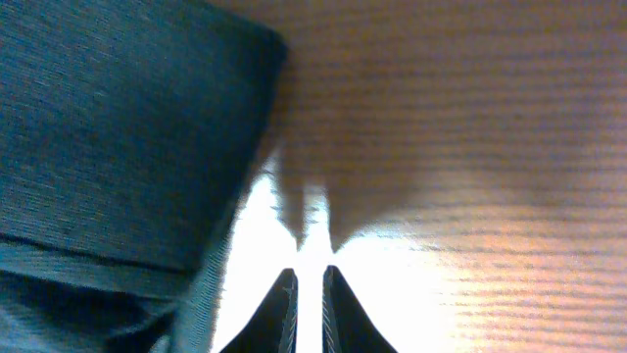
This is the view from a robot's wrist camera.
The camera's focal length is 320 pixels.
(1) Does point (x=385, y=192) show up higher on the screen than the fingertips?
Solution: Yes
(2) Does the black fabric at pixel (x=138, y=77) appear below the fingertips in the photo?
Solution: No
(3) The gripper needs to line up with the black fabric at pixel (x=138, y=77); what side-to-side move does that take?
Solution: Left 4.8 centimetres
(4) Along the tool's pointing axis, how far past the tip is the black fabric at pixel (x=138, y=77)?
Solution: About 1.9 centimetres
